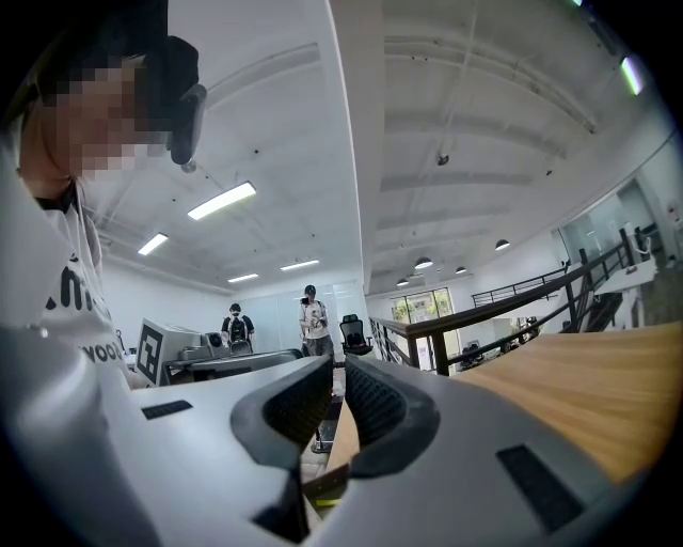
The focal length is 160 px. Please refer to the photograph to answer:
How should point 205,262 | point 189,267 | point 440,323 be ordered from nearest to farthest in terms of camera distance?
point 440,323, point 189,267, point 205,262

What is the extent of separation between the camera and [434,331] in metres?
0.747

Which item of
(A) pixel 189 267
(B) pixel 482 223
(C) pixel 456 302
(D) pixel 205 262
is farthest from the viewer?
(C) pixel 456 302

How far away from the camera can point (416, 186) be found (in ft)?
10.335

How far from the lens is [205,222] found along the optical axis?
3178mm

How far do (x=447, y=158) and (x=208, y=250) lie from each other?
6.387m

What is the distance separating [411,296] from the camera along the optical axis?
7273mm

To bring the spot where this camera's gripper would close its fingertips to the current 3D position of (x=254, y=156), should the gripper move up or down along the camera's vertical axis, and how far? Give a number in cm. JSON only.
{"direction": "up", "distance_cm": 196.5}

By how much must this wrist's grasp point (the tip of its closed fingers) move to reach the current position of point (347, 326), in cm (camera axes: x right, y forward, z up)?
(15.9, 329.1, -99.0)

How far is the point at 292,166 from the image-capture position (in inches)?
93.49

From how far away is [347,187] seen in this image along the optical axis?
3068mm

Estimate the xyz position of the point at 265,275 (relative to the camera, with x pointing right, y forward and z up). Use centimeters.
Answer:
(-297.9, 607.0, 11.6)

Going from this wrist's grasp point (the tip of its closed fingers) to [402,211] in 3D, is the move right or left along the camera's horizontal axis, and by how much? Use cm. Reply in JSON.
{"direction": "right", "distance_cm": 166.8}

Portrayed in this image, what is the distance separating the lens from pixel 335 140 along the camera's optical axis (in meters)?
2.004

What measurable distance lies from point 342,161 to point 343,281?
152.08 inches

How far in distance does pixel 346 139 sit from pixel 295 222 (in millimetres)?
2482

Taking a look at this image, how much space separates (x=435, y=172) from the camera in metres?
2.772

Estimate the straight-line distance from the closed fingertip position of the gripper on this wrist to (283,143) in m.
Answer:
2.869

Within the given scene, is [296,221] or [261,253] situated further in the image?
[261,253]

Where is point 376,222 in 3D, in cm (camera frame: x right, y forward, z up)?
(43.2, 186.4, 66.6)

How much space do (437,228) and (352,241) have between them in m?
2.854

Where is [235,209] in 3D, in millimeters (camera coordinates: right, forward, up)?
(-2349, 3092, 1525)

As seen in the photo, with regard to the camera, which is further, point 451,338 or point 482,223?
point 451,338

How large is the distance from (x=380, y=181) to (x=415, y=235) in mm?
4354

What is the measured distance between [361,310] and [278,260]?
3.480 m

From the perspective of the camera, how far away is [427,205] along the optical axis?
3.808 metres

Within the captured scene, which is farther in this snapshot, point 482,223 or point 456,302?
point 456,302
